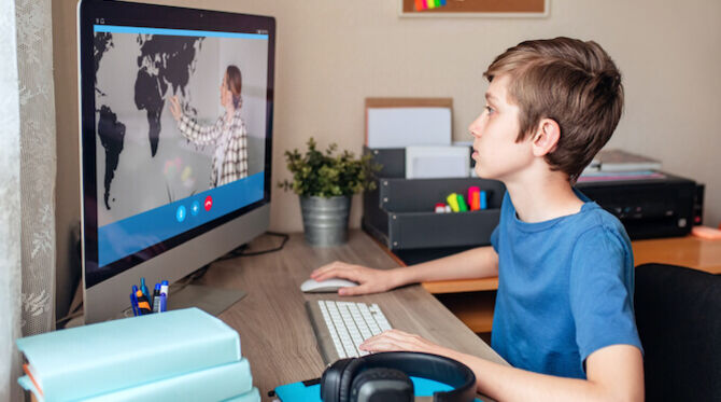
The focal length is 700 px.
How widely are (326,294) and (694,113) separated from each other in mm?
1478

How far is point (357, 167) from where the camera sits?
1766 mm

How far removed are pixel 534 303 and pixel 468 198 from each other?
59cm

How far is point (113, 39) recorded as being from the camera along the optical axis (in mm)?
1032

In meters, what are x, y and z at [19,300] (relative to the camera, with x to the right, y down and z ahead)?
(-0.41, 0.12, 0.84)

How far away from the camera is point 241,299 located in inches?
54.4

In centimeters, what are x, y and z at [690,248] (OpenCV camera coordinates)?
(85, 12, 181)

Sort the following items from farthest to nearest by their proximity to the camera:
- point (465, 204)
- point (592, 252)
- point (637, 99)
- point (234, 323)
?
point (637, 99) → point (465, 204) → point (234, 323) → point (592, 252)

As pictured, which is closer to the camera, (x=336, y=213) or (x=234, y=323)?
(x=234, y=323)

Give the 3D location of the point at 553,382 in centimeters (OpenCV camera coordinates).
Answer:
(26, 24, 93)

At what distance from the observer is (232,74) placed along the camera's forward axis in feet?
4.59

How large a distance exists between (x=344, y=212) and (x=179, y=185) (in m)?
0.61

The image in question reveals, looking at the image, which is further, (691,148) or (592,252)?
(691,148)

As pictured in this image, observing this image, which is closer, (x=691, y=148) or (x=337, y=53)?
(x=337, y=53)

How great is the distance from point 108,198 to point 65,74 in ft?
1.36

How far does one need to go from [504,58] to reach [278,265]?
0.74 metres

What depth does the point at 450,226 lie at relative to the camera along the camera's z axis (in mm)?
1645

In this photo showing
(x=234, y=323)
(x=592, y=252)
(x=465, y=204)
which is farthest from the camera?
(x=465, y=204)

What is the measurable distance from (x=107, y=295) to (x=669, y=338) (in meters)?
0.89

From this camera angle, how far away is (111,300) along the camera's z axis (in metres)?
1.06

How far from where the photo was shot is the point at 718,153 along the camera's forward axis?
7.49 ft

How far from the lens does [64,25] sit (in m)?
1.35

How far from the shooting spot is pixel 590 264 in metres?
1.01
